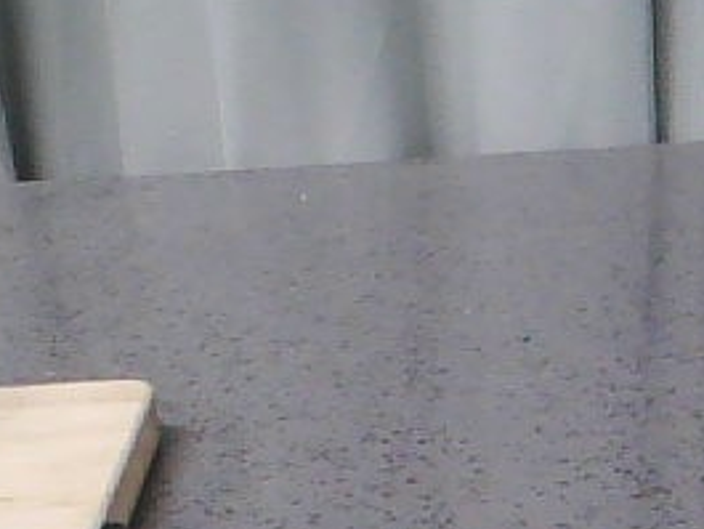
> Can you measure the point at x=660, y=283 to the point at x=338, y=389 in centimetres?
14.7 cm
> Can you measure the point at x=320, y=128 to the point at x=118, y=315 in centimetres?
23.5 cm
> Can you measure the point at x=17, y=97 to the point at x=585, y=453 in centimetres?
46.0 cm
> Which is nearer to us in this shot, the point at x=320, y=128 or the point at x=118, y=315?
the point at x=118, y=315
